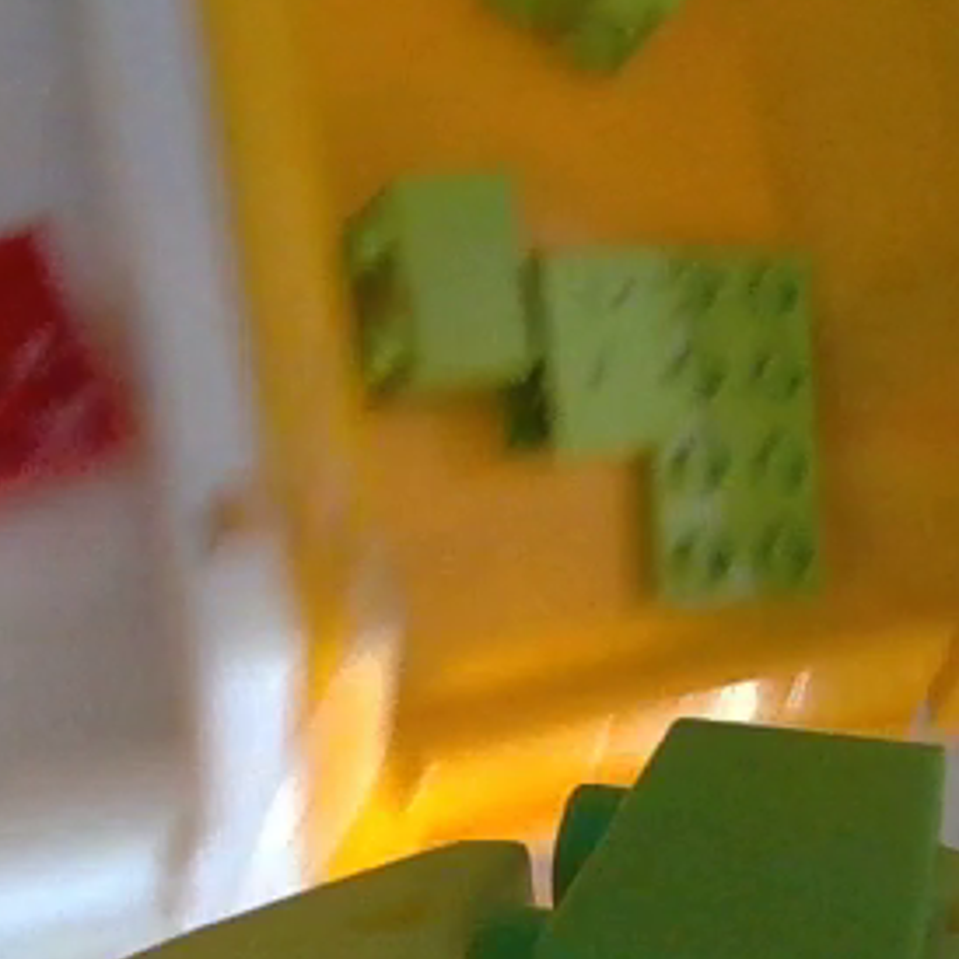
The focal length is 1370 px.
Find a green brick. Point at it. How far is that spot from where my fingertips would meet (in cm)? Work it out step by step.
Where the fingertips would meet: at (683, 918), depth: about 9.3 cm
Green brick: at (435, 246), depth: about 20.6 cm
Ahead = object depth - fingertip depth = 20.6 - 9.3 = 11.3 cm
Right of the fingertips: about -3.6 cm
Down from the fingertips: about -6.0 cm
Distance = sqrt(ahead^2 + right^2 + down^2) = sqrt(11.3^2 + (-3.6)^2 + (-6.0)^2) = 13.3 cm
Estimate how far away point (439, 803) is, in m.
0.19
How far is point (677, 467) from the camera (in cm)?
24.0
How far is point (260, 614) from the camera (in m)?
0.15
